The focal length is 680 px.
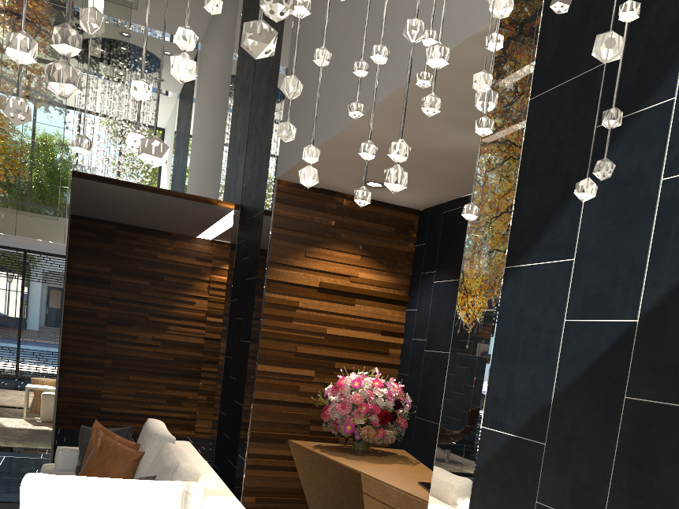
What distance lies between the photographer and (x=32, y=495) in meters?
2.52

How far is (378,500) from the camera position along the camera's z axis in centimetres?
399

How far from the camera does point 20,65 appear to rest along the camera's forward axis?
1179 mm

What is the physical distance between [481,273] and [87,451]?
3116mm

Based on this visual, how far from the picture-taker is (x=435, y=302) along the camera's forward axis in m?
5.60

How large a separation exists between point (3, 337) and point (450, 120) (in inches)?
178

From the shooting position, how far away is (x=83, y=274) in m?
9.28

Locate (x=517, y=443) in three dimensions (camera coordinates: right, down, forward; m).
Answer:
(0.58, 0.60, 2.10)

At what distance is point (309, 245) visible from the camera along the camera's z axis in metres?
5.84

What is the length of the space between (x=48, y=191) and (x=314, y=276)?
2143 millimetres

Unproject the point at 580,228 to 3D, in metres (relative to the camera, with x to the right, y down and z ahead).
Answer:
(0.71, -0.07, 2.06)

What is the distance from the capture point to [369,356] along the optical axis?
5.93 m

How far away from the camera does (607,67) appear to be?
2115mm

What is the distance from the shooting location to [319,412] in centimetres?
574

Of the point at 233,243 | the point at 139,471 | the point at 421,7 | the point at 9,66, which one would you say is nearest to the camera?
the point at 421,7

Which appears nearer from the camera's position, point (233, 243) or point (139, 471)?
point (139, 471)

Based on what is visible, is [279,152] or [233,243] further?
[233,243]

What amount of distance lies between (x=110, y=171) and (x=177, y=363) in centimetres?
363

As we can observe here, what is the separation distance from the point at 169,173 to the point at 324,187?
5.95 feet

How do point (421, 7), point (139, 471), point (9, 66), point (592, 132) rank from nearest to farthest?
point (592, 132), point (421, 7), point (139, 471), point (9, 66)

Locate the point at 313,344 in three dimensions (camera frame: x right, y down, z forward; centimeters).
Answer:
(-22, 75, 578)

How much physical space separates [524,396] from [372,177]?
11.1 ft
